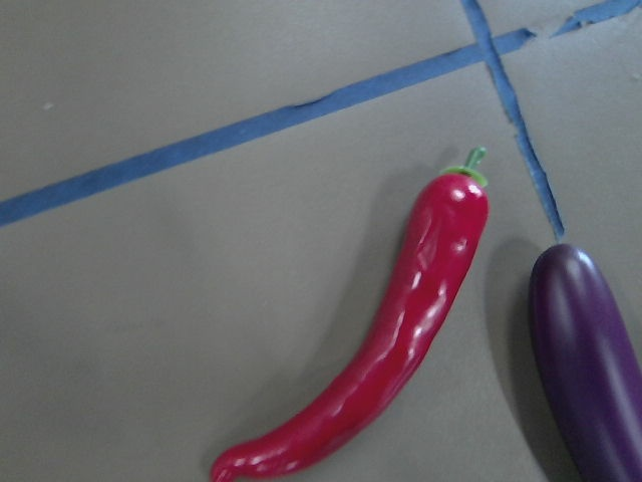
Query: At what distance from the camera does the spot at pixel 425,348 appear?
Result: 20.7 centimeters
Query: what's the real distance the spot at pixel 425,348 to the spot at pixel 578,282
Result: 7.4 centimeters
Query: At what distance from the camera does the spot at pixel 84,31 appear?
Result: 21.0 centimeters
